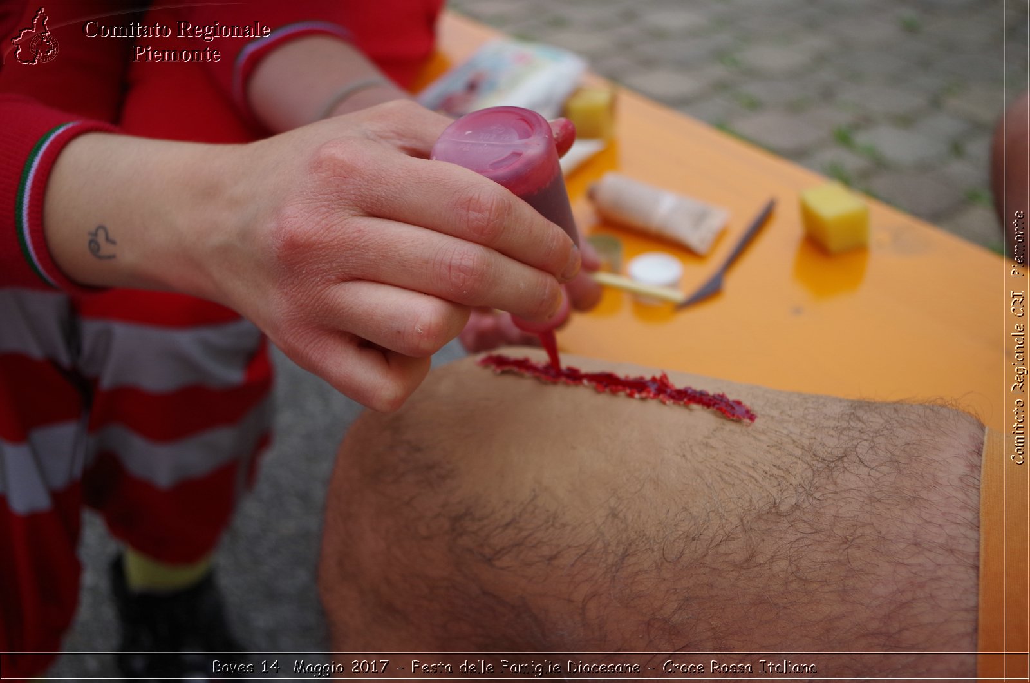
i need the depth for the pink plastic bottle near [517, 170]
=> 42.3 centimeters, roughly.
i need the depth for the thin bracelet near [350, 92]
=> 59.0 centimeters, roughly.
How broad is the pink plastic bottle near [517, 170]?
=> I'd say 5.4 centimeters.
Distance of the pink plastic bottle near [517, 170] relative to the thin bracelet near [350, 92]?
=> ~20.9 centimeters
